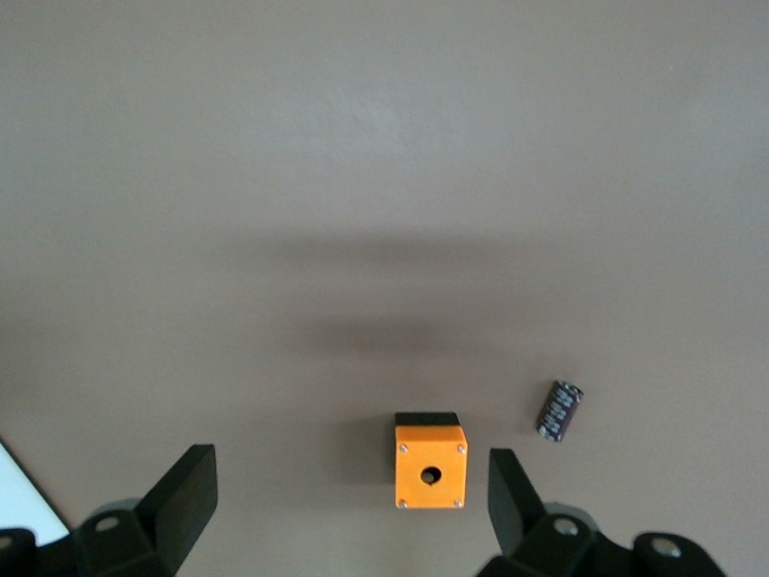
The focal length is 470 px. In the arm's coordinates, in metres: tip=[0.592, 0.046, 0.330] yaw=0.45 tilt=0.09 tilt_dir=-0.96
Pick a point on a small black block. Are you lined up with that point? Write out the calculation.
Small black block: pixel (559, 412)
Where the gripper would land: (369, 283)
Error right in the picture ≈ 0.205 m
Error up in the picture ≈ -0.143 m
Picture right, in the arm's axes = (cos(yaw), sin(yaw)) = (cos(0.45), sin(0.45)) = (0.900, 0.435)
Picture up, in the arm's axes = (-sin(yaw), cos(yaw)) = (-0.435, 0.900)
Move = error right × picture right + error up × picture up = 0.205 × (0.900, 0.435) + (-0.143) × (-0.435, 0.900) = (0.247, -0.040) m
Goal = tip + move = (0.592, 0.046) + (0.247, -0.040) = (0.839, 0.006) m
Length of the move = √(0.247² + (-0.040)²) = 0.250 m
Lined up (within 0.02 m)? 0.250 ≥ 0.02, so no
